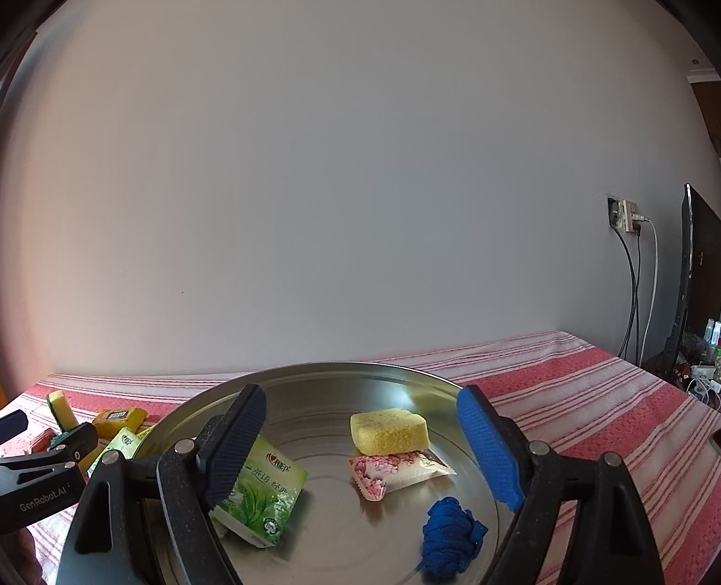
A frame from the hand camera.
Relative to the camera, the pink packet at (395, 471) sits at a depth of 0.17 m.
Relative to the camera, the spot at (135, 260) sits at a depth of 0.37 m.
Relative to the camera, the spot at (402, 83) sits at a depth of 0.37 m.
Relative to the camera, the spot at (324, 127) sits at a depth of 0.37 m.
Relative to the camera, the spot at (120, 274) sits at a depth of 0.37 m.
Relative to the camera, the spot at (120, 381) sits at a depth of 0.35 m.
